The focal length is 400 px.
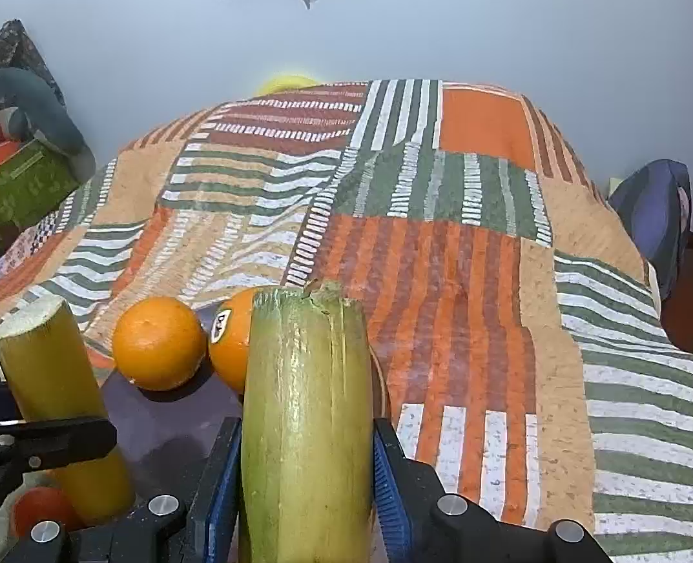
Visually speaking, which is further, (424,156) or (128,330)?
(424,156)

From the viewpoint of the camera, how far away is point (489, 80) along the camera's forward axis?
1.046 metres

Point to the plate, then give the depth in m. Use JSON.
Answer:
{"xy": [179, 416], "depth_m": 0.224}

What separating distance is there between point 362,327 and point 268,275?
0.682 ft

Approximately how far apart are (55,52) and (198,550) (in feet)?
5.610

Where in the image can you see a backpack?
[655,209]

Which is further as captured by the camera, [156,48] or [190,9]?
[156,48]

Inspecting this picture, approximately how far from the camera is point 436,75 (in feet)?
3.503

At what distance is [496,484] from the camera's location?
167 mm

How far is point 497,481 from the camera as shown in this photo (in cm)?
16.8

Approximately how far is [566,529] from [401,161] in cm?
37.8

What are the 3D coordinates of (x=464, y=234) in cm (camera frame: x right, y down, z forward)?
(9.9, -4.1, 32.5)

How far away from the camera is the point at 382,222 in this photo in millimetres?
344

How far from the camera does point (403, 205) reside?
35.2cm

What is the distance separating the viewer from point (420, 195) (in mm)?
356

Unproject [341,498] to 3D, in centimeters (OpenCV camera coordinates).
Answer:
(0.0, 5.0, 8.3)

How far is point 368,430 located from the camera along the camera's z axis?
9.9 centimetres

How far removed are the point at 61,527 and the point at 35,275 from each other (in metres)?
0.455
